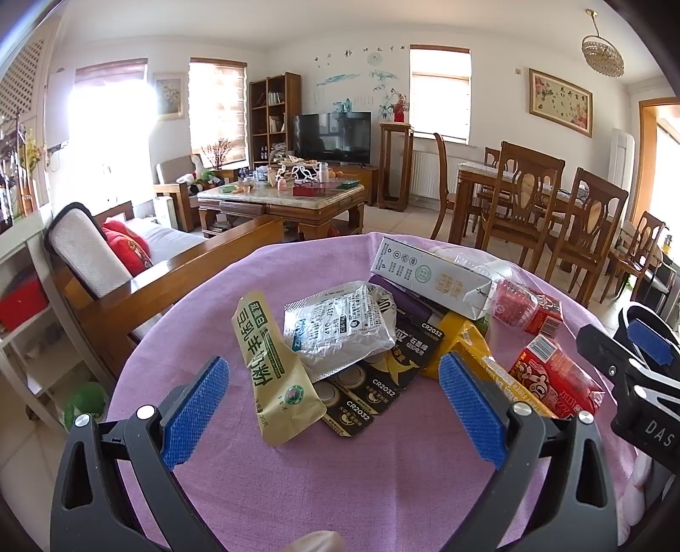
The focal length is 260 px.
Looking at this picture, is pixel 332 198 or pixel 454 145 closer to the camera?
pixel 332 198

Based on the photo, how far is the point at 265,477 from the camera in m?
0.119

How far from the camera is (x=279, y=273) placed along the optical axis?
1.071 ft

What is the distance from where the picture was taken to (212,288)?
27.7 cm

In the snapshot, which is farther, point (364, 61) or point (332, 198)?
point (364, 61)

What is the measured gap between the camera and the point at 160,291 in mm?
637

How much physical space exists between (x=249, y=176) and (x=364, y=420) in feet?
7.762

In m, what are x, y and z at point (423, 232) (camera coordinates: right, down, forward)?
(0.863, -0.500, 2.404)

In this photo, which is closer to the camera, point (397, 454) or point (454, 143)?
point (397, 454)

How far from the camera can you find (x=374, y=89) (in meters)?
2.769

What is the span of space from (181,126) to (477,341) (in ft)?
12.202

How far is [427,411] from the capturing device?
0.529 ft

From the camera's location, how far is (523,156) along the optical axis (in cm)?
104.1

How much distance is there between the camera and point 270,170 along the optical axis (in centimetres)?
213.8

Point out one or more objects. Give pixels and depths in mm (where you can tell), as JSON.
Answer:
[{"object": "silver foil pouch", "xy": [340, 327], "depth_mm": 179}, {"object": "purple cloth", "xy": [374, 475], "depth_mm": 123}, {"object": "wooden sofa", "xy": [128, 271]}, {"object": "coffee table", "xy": [284, 203], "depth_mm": 1669}, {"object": "tan sachet", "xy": [272, 370], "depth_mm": 169}]

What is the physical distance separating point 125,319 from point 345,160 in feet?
10.720

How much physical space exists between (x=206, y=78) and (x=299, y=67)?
142.6 centimetres

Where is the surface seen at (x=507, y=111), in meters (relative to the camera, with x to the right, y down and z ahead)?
(2.085, -2.097, 2.126)
